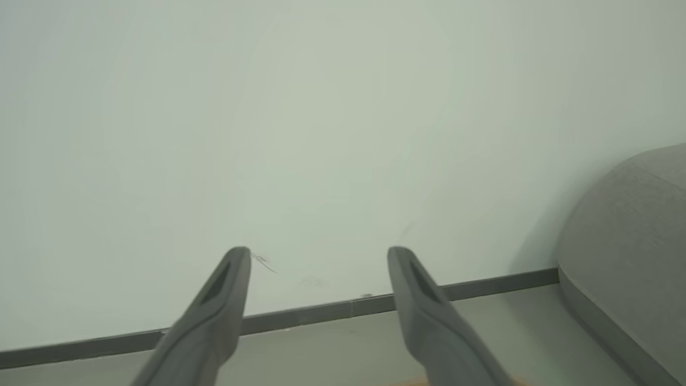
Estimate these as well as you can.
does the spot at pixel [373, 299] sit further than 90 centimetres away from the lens No.
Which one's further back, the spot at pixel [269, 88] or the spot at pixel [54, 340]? The spot at pixel [54, 340].
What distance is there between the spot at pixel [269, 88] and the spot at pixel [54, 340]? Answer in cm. 61.6 centimetres.
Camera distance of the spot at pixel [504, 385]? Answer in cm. 6.3 centimetres.
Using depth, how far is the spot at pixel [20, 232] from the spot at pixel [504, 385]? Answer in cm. 66.3 centimetres.
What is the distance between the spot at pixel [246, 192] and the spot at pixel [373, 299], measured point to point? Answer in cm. 34.5 centimetres.
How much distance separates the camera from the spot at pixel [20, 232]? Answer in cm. 48.4 centimetres.
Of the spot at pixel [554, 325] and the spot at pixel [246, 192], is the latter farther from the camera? No.
